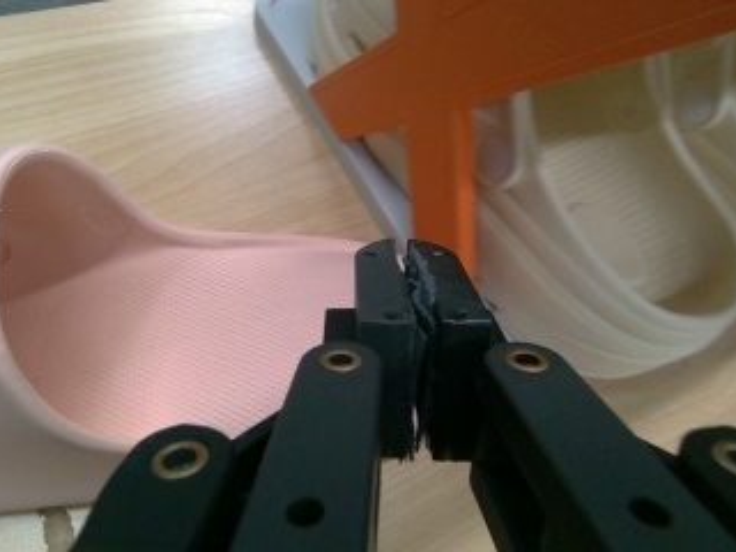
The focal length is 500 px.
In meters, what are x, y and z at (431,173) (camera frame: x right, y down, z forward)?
(0.023, -0.038, 0.186)

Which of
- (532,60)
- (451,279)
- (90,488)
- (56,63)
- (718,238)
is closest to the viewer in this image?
(451,279)

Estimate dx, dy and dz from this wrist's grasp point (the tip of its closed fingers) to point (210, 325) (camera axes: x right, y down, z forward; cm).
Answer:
(-6.1, 1.5, 6.1)

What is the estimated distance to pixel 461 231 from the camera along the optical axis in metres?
0.185

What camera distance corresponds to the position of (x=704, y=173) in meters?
0.218

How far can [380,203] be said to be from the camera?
0.231m

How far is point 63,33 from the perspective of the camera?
25.5 centimetres

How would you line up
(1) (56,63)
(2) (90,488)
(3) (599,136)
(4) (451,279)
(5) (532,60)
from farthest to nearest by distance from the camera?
(1) (56,63) > (3) (599,136) > (2) (90,488) > (5) (532,60) > (4) (451,279)

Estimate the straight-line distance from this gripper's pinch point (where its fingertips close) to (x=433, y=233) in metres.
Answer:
0.090

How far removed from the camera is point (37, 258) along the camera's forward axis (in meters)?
0.161

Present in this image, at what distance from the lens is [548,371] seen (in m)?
0.071

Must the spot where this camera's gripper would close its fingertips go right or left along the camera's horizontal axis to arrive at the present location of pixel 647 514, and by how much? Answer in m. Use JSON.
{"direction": "right", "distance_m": 0.022}

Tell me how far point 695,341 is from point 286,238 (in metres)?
0.155

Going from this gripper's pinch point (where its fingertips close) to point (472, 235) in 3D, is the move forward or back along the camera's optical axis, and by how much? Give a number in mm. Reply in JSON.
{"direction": "forward", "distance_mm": 75}

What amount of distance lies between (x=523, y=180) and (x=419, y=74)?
5.2 cm

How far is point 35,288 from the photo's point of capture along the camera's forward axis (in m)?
0.165

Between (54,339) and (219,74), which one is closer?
(54,339)

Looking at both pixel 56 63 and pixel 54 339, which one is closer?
pixel 54 339

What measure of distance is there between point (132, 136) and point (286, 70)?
89 millimetres

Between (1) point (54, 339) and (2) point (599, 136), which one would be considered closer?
(1) point (54, 339)

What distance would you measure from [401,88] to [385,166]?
0.057 m

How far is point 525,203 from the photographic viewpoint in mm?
183

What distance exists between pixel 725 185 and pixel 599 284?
94 mm

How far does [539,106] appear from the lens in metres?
0.235

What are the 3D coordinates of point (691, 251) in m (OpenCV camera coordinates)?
(0.128, -0.010, 0.202)

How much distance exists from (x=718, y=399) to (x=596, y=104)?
0.478ft

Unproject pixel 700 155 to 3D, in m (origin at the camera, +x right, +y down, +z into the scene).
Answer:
(0.143, -0.052, 0.218)
